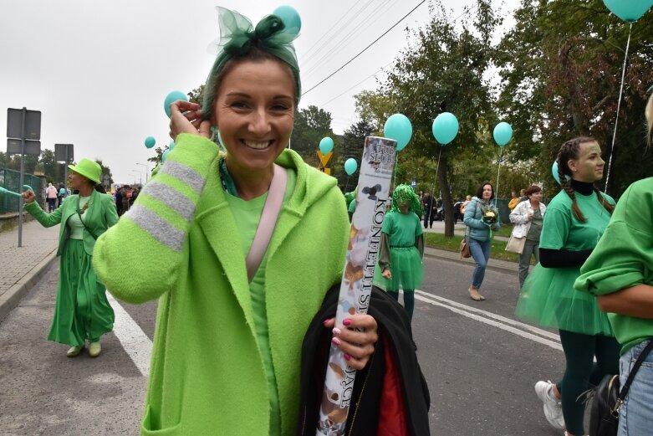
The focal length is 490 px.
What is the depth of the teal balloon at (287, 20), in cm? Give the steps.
Opposite edges: (277, 6), (299, 33)
Real span ≈ 12.4 cm
Span in pixels = sqrt((299 - 277)^2 + (33 - 6)^2) = 35 px
Distance = focal length * real span / span in pixels = 490 * 12.4 / 35 = 173.6 cm
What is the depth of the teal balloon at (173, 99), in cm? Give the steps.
Opposite edges: (165, 114), (186, 94)
Real span ≈ 15.7 cm
Span in pixels = sqrt((186 - 165)^2 + (114 - 94)^2) = 29 px
Distance = focal length * real span / span in pixels = 490 * 15.7 / 29 = 265.3 cm
